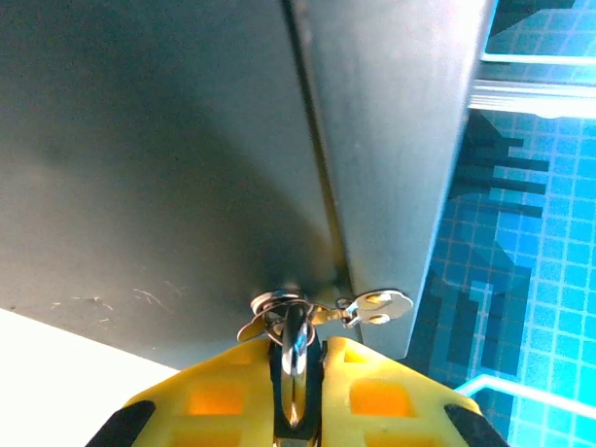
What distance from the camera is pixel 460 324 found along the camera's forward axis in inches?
25.26

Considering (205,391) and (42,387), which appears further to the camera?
(42,387)

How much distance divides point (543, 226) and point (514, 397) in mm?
285

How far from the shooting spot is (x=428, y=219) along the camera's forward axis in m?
0.065

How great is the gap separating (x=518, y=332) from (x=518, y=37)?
0.475 metres

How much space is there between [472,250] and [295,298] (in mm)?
664

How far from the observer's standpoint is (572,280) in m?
0.615

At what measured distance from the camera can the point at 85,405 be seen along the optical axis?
6.41 inches

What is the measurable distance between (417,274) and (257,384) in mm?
39

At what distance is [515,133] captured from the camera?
2.312 feet

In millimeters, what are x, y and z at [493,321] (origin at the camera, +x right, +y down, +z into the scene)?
(324, 162, 629)

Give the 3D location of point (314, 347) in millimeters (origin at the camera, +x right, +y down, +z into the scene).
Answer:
(3, 25, 78)

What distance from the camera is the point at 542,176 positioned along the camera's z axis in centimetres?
67.2

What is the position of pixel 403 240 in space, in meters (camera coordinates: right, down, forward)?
(0.019, 0.003, 0.069)

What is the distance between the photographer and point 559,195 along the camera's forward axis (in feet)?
2.149

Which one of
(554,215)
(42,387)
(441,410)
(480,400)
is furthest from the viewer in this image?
(554,215)

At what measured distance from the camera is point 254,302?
3.42 inches

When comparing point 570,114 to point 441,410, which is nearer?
point 441,410

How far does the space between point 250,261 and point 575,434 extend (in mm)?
707

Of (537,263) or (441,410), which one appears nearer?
(441,410)

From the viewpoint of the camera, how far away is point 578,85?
2.155 ft

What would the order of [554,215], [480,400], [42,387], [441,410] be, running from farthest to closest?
1. [554,215]
2. [480,400]
3. [42,387]
4. [441,410]

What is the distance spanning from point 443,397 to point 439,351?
0.641 m
